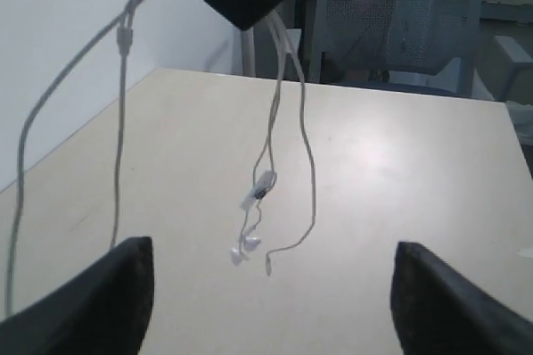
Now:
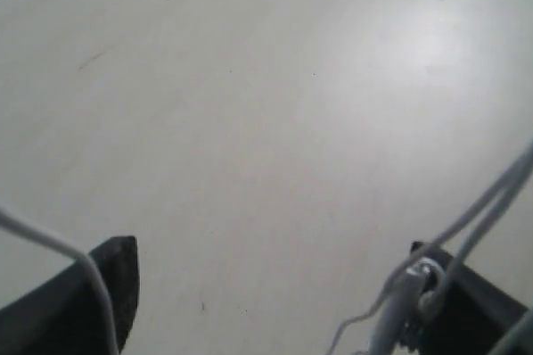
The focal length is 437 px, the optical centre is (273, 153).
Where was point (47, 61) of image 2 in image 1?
[49, 230]
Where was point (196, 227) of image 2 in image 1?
[169, 329]
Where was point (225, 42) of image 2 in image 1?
[180, 194]
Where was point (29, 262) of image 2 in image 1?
out of view
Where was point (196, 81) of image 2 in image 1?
[161, 226]
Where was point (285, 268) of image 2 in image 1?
[234, 346]
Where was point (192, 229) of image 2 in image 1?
[166, 331]
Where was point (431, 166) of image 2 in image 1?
[332, 257]
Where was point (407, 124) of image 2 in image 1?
[314, 231]
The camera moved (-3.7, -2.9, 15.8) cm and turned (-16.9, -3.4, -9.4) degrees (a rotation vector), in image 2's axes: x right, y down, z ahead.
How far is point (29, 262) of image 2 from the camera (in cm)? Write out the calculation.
Same point in image 1: out of view, so can't triangulate
Depth: about 28.0 cm
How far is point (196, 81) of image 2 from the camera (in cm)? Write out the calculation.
Same point in image 1: (161, 226)
Lens distortion: small
With the camera's turn undone = (161, 226) rotated by (16.9, 3.4, 9.4) degrees = (189, 80)
Parallax in x = 189 - 196 = -7 px, too small to triangulate
Depth: about 39.4 cm
